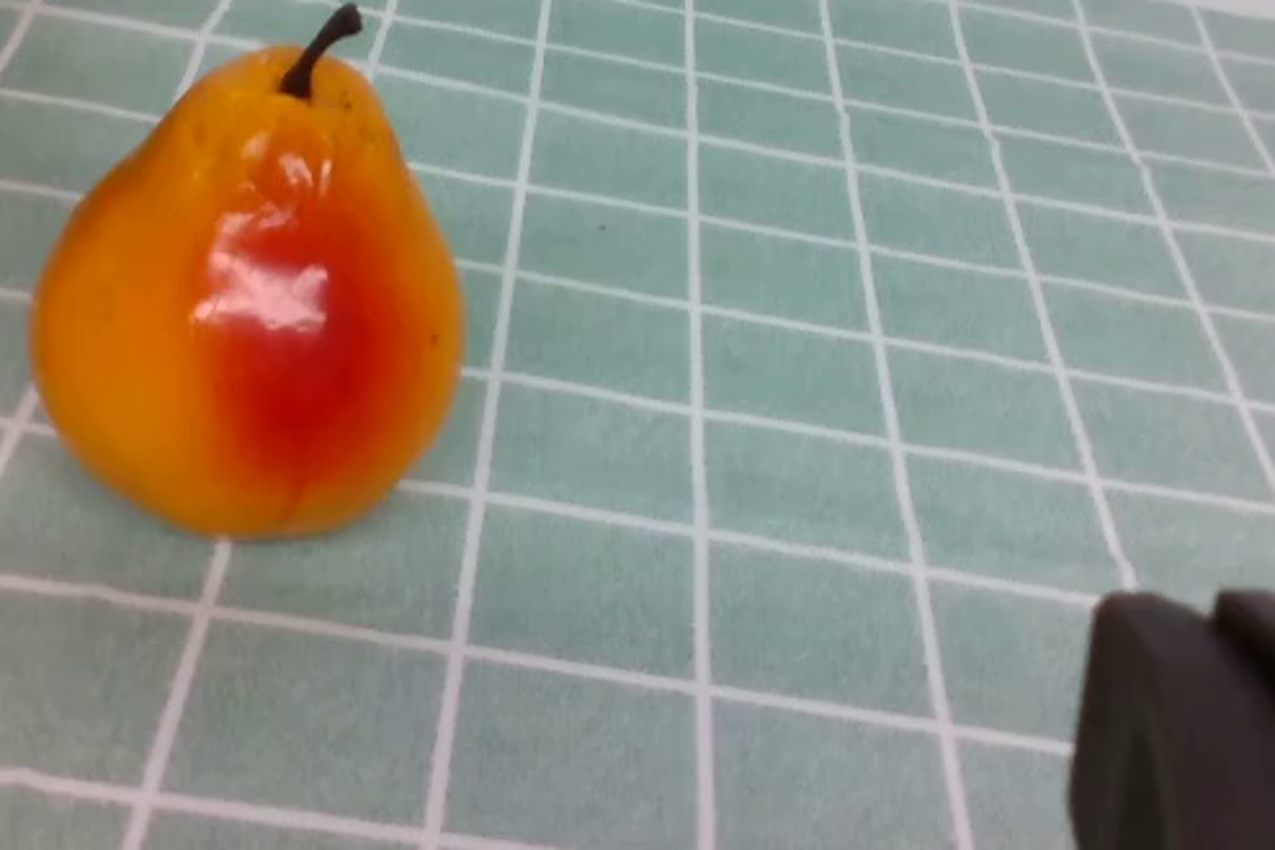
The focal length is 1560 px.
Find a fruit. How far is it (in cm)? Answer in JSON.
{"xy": [251, 318], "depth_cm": 29.2}
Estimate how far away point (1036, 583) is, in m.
0.375
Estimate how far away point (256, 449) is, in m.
0.298
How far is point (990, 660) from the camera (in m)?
0.354
